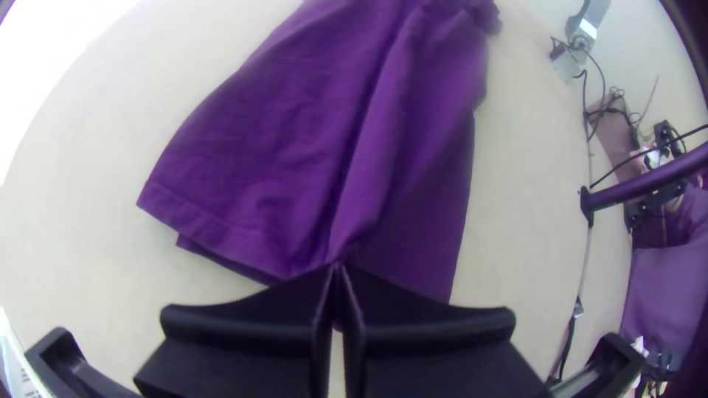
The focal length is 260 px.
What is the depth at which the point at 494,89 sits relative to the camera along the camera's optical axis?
24.6cm

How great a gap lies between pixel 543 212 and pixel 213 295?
1.070 ft

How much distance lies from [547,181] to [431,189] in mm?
199

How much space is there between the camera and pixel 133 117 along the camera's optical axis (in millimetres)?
162

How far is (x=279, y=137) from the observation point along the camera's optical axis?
0.17 metres

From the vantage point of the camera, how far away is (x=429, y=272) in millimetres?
167

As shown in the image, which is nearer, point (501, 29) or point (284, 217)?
point (284, 217)

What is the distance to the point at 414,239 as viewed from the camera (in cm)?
16.6

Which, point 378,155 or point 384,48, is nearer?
point 378,155

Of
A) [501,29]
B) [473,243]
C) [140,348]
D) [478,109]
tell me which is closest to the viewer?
[140,348]

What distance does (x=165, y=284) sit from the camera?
0.14 meters

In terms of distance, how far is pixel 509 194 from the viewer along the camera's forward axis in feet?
0.69

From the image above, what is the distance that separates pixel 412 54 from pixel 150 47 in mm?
275

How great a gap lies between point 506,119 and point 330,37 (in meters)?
0.21

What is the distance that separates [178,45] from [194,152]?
6.02 inches

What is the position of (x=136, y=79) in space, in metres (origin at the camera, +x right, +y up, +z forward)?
(-0.198, 0.123, 0.170)

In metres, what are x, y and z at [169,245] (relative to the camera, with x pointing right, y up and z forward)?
(-0.116, -0.029, 0.148)

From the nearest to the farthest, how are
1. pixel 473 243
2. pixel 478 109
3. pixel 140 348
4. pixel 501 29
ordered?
1. pixel 140 348
2. pixel 473 243
3. pixel 478 109
4. pixel 501 29

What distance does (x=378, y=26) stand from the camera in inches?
8.26

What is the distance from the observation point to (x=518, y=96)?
257mm

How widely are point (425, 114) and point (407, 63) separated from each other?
0.166 ft

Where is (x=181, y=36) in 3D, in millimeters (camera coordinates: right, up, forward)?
(-166, 180, 190)
